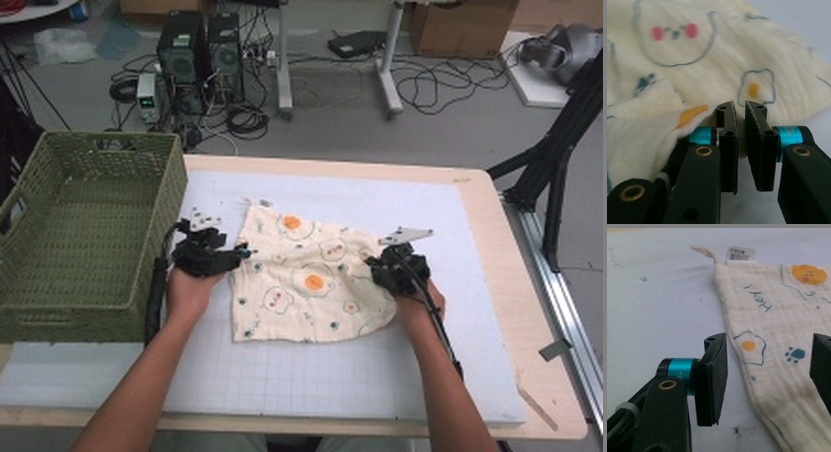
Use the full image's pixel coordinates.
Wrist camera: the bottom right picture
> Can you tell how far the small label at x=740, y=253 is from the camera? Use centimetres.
The depth is 22.5 cm.
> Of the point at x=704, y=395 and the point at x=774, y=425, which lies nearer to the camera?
Going with the point at x=704, y=395.
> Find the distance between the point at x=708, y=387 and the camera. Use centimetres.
7.3 cm or so.
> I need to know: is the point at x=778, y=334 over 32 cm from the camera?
no
